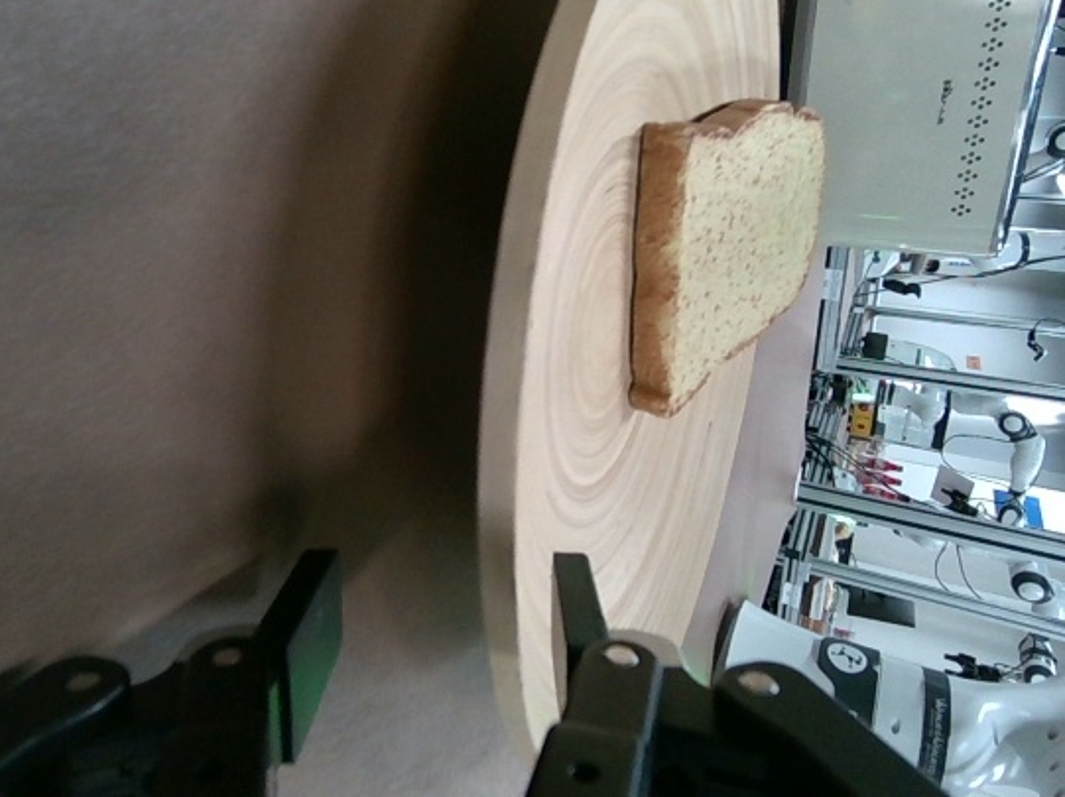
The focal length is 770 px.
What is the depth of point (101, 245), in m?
0.11
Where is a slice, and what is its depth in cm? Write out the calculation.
Position in the image: (729, 195)
Edges: (718, 364), (735, 103)
Span in pixels = sqrt((735 - 718)**2 + (364 - 103)**2) = 262 px
Actual span ~ 11.0 cm
Distance from the camera = focal length * actual span / span in pixels = 770 * 11.0 / 262 = 32.3 cm
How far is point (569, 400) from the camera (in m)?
0.25
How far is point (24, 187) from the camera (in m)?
0.10
